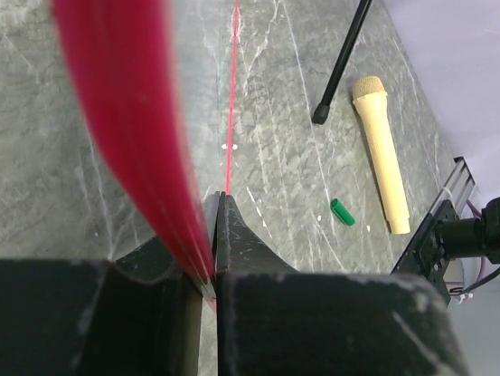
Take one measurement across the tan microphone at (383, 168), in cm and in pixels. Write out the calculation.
True size ≈ 23.0 cm
Endpoints: (366, 77), (395, 232)
Apparent size = sqrt((395 - 366)^2 + (232 - 77)^2) = 158 px
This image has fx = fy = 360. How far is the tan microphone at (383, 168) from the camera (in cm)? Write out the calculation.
Distance = focal length * true size / apparent size = 360 * 23.0 / 158 = 52.4 cm
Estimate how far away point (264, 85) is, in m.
0.42
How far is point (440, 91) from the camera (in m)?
0.78
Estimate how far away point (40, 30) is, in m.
0.27
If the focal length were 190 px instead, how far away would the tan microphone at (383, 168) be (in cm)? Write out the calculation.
Distance = focal length * true size / apparent size = 190 * 23.0 / 158 = 27.7 cm
